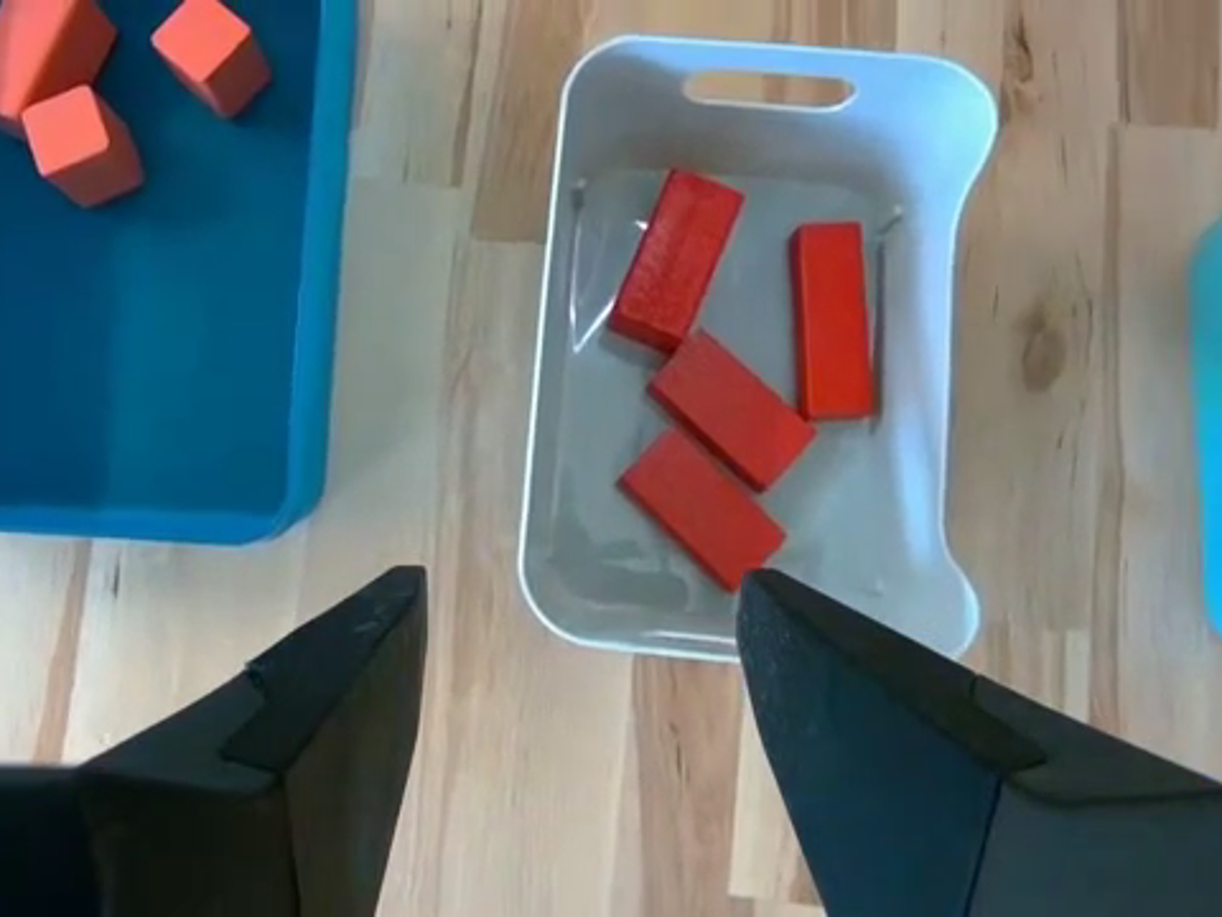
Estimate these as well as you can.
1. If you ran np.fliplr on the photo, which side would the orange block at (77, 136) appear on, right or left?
Right.
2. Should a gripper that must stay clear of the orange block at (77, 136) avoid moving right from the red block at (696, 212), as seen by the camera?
No.
